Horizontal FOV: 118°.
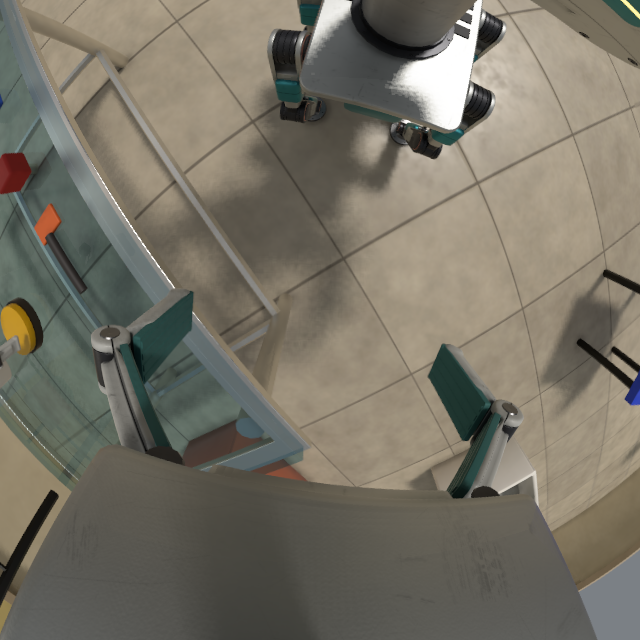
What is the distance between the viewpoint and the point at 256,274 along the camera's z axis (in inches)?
44.71

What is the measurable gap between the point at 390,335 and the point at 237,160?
0.894 m

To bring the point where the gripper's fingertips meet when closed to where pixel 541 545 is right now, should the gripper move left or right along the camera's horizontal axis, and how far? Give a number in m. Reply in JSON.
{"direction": "right", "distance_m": 0.046}

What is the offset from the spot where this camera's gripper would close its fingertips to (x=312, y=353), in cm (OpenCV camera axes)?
(-3.0, 12.9, 110.0)

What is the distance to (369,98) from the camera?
1.424 feet

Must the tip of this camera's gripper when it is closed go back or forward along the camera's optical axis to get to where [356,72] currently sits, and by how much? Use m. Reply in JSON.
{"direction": "forward", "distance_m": 0.241}

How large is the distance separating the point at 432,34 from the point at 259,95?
0.747 meters

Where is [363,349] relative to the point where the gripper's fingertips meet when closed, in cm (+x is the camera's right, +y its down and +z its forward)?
(18.1, 11.2, 109.3)

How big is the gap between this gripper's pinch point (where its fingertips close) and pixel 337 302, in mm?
1014

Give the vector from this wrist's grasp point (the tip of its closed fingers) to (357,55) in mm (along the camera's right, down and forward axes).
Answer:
(67, -470, 226)

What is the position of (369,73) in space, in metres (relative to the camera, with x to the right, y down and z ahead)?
(0.086, -0.428, 0.414)

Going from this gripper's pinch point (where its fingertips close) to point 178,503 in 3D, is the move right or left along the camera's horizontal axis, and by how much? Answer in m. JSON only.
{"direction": "left", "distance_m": 0.021}

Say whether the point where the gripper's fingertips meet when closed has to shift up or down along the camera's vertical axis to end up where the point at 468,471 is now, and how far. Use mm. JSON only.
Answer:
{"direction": "down", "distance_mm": 39}

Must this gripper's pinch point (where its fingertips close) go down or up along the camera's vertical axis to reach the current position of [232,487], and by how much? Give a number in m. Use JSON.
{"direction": "down", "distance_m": 0.019}

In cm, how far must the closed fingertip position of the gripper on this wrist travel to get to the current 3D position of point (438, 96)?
52.7

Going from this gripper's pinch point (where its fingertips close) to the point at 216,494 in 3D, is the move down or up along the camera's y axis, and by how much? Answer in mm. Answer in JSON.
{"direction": "down", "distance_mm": 19}

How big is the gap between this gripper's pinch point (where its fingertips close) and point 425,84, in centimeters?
52.9

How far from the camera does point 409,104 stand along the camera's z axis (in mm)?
436

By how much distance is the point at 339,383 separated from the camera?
1.334 meters

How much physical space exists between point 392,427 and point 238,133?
145.0 centimetres
